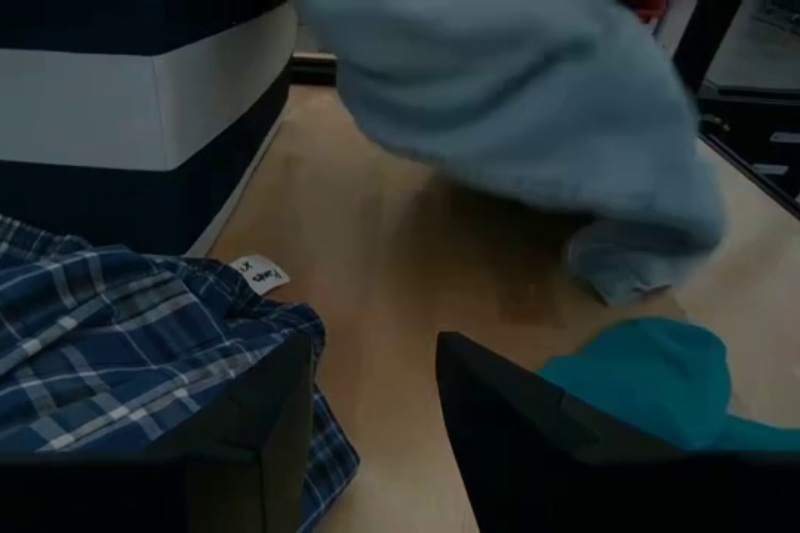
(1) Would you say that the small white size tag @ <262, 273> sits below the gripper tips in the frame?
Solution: Nope.
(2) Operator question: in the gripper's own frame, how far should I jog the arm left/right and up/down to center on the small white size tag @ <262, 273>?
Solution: Left 6.1 centimetres / down 6.1 centimetres.
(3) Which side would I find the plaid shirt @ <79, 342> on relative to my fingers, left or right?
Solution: Left.
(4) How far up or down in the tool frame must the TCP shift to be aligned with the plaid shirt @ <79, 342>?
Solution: Down 3.2 centimetres.
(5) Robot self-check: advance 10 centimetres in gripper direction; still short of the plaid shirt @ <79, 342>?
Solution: Nope.
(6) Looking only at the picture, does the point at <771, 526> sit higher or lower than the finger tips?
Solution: Lower.
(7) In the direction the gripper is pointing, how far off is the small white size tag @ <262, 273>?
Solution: 22.0 centimetres.
